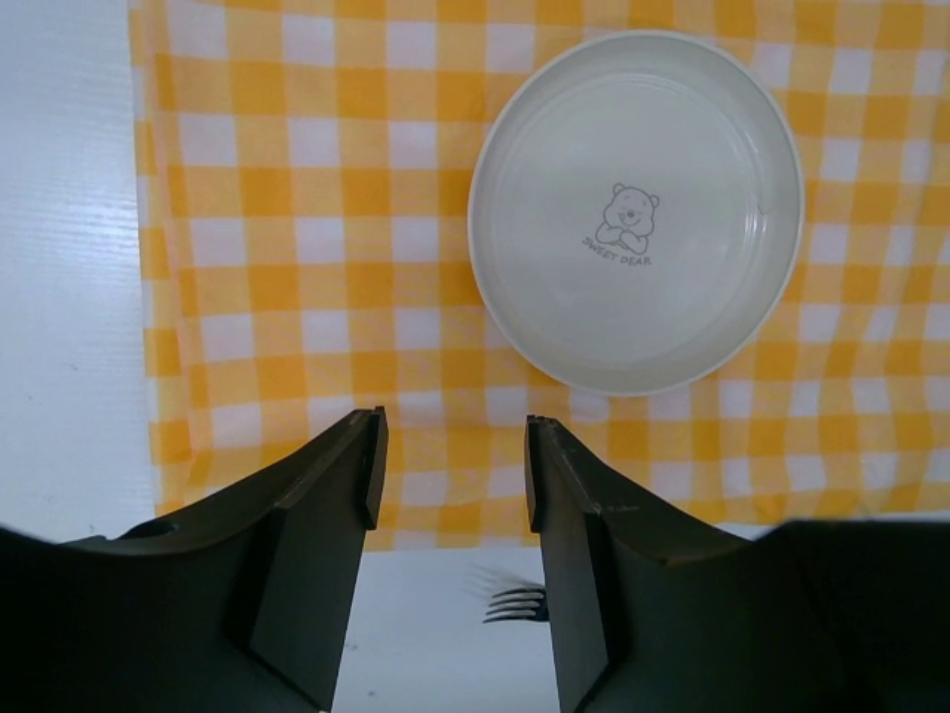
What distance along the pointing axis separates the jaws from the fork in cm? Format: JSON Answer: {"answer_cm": 4.3}
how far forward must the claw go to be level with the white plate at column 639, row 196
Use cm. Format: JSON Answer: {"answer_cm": 21.0}
